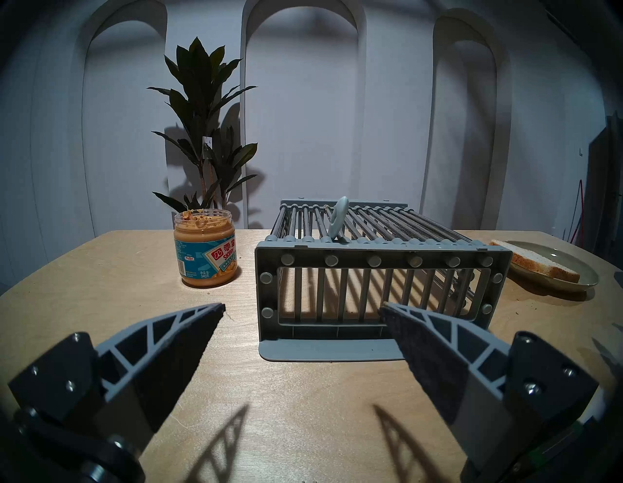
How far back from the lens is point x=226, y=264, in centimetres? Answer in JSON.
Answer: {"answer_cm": 29.7}
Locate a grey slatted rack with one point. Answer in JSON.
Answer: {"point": [367, 269]}
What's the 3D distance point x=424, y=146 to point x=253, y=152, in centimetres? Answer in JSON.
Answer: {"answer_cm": 118.3}
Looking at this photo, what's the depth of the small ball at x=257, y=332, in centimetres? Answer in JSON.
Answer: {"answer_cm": null}
